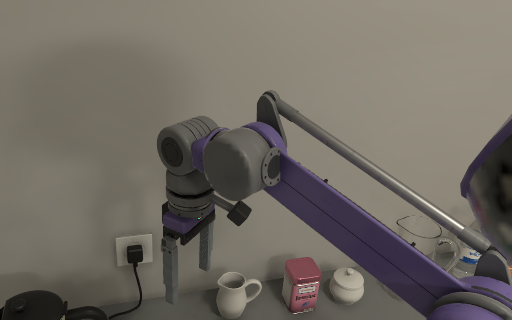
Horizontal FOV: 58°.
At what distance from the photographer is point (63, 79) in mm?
884

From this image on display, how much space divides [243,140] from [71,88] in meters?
0.51

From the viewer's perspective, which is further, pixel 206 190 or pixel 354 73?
pixel 354 73

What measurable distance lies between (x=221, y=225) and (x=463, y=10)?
2.514 feet

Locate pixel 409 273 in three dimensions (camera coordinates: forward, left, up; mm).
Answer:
(501, -166, -122)

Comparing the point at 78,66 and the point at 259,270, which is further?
the point at 259,270

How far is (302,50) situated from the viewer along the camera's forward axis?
3.295 ft

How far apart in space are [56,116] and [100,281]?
43.2 centimetres

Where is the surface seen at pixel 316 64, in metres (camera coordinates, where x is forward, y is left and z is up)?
(1.029, -0.134, 0.212)

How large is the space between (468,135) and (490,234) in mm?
1190

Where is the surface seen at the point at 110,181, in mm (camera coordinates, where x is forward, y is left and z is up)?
(1009, 316, -47)

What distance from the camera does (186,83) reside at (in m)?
0.96

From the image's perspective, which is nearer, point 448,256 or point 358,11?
point 358,11

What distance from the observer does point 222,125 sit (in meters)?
1.03

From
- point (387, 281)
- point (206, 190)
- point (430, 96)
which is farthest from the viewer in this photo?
point (430, 96)

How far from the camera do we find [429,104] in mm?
1175

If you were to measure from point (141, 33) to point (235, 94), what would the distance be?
232 millimetres

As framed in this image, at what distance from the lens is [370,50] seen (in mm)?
1054

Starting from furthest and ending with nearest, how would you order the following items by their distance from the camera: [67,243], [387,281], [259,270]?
[259,270], [67,243], [387,281]

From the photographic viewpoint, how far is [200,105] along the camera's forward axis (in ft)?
3.25

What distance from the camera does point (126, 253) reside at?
1094mm

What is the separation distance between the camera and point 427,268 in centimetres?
48.5

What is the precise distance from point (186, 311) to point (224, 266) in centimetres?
14.6
